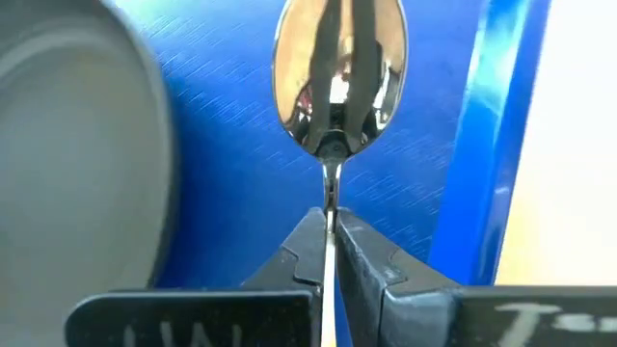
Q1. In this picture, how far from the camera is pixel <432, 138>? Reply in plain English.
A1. About 149 mm.

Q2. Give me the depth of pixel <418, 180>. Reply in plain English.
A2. About 148 mm from the camera.

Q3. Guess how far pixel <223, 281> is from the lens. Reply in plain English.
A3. About 170 mm from the camera.

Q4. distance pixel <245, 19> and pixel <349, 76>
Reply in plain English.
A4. Close to 129 mm.

